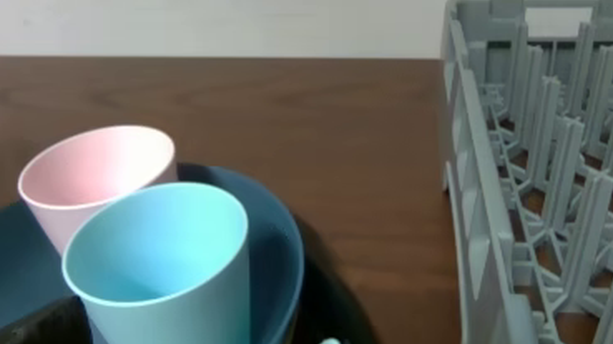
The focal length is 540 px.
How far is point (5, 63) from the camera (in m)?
0.64
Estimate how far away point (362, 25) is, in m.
0.60
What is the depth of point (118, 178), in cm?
29.8
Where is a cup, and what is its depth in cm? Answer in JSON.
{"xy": [156, 260], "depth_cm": 25.0}
